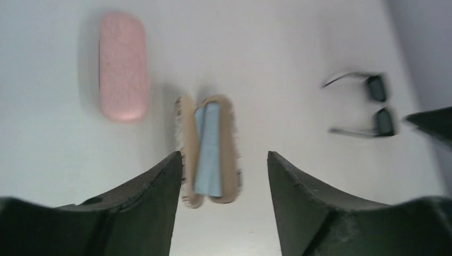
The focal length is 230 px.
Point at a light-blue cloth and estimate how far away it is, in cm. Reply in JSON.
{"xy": [208, 182], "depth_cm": 33.8}
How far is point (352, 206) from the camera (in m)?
0.061
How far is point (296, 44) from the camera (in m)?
0.491
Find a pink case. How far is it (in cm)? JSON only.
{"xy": [123, 58], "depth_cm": 30.8}
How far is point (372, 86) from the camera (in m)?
0.533
